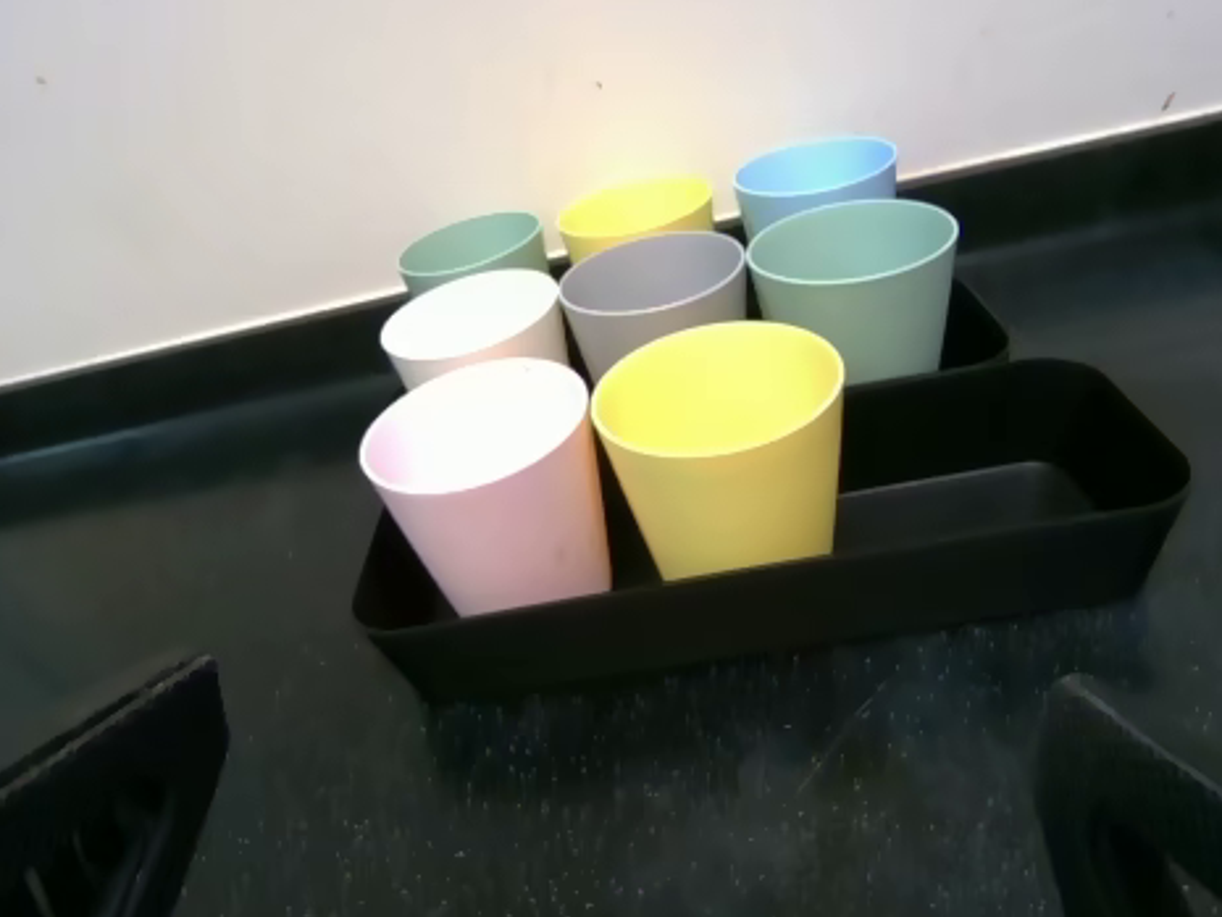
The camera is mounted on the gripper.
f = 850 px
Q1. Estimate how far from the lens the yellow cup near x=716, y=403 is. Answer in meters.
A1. Roughly 0.300 meters.

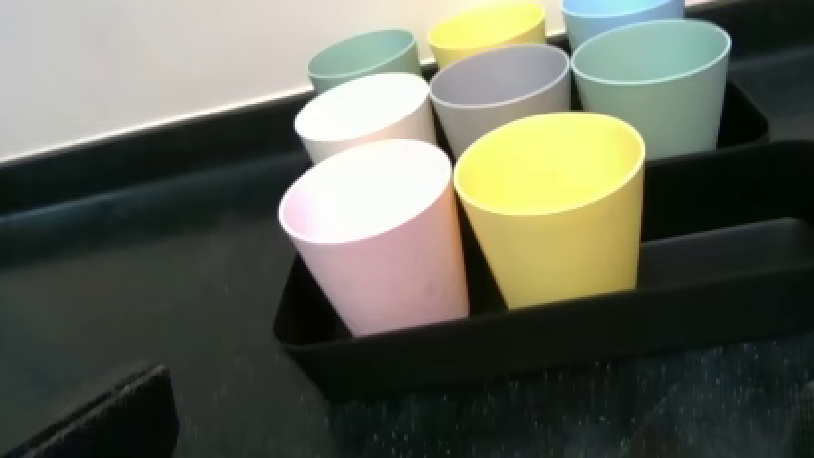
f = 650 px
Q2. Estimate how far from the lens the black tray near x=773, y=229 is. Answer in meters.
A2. Roughly 0.316 meters.

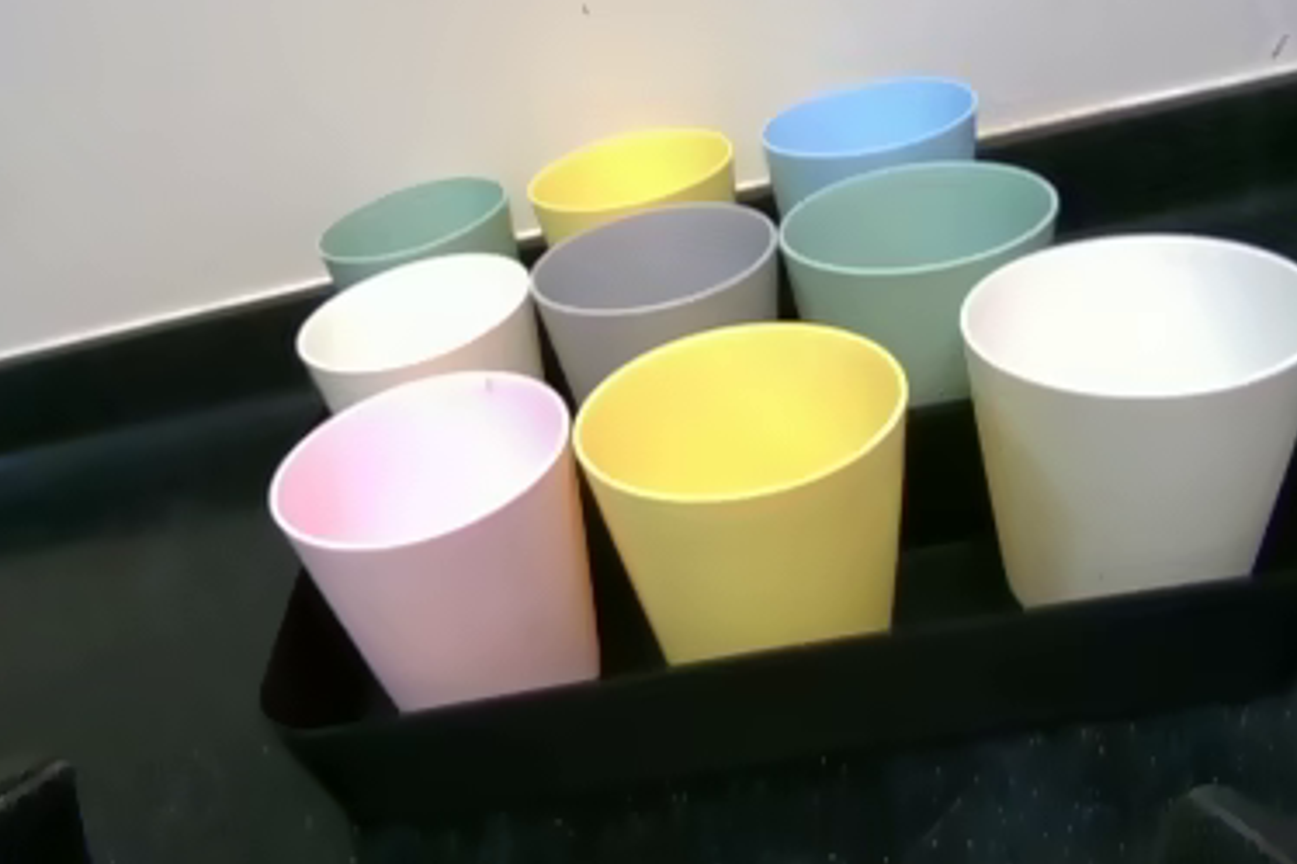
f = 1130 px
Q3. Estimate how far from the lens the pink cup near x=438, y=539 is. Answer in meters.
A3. Roughly 0.244 meters.

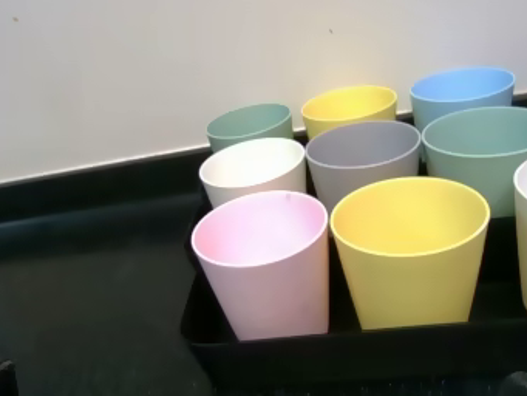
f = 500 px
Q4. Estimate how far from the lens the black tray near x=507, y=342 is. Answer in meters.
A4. Roughly 0.242 meters.

